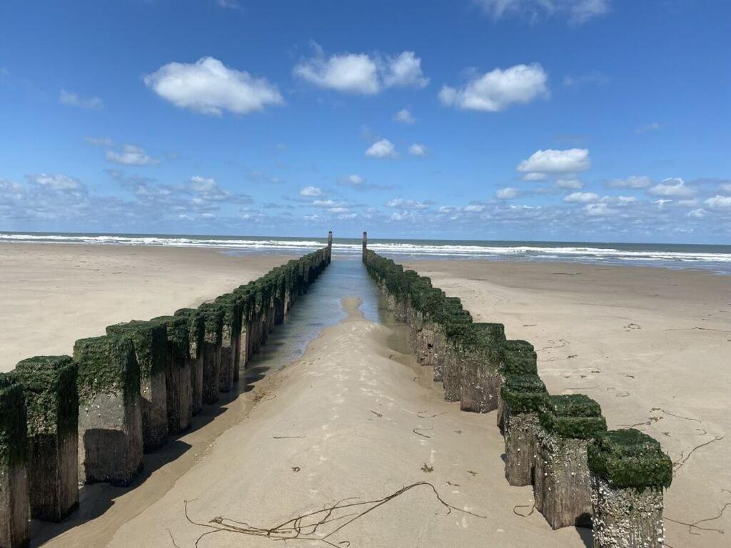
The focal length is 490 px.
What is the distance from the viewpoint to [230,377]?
8875 mm

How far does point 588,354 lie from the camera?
10.0 m

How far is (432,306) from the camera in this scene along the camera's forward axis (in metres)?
10.0

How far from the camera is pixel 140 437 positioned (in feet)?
17.8

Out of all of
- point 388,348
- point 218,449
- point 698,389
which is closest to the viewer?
point 218,449

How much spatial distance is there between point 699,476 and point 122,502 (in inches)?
230

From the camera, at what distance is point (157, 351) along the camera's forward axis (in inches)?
229

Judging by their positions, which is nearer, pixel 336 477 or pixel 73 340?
pixel 336 477

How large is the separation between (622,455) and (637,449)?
0.10 metres

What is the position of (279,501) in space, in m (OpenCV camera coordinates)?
(-0.76, 2.01, 4.36)

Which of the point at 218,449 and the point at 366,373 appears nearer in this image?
the point at 218,449

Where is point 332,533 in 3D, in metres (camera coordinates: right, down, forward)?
(-0.26, 2.06, 3.92)

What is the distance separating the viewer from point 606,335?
1168 cm

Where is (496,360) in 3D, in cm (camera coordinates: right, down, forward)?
(183, 121, 688)

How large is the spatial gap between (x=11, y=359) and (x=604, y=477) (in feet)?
31.3

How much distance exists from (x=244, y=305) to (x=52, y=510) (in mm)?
5978

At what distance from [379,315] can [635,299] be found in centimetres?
1011

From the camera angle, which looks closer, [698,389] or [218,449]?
[218,449]

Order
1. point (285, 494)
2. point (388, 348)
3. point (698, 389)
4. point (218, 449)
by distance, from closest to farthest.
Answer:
point (285, 494) → point (218, 449) → point (698, 389) → point (388, 348)

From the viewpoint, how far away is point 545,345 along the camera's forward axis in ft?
36.0

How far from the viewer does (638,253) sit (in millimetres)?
65438

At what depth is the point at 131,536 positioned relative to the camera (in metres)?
4.20

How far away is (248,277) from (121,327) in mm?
18279
